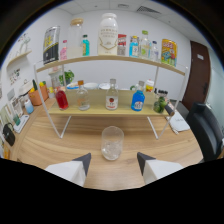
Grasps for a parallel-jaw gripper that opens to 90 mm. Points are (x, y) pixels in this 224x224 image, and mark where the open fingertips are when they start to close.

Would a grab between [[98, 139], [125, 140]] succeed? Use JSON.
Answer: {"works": true}

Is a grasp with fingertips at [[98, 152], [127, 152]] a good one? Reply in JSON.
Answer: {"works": false, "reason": "slips"}

